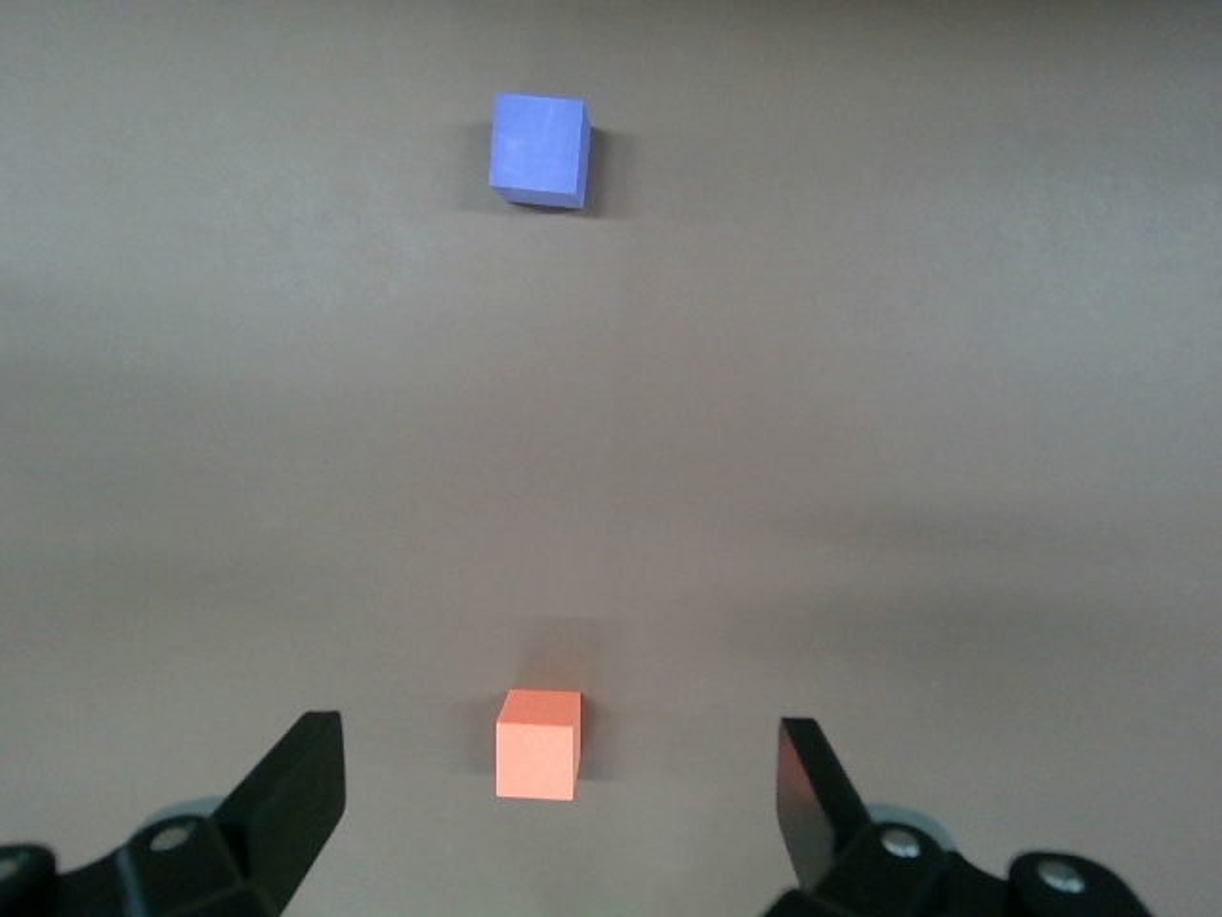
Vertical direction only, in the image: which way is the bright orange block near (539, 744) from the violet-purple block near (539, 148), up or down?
down
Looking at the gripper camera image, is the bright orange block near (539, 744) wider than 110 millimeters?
no
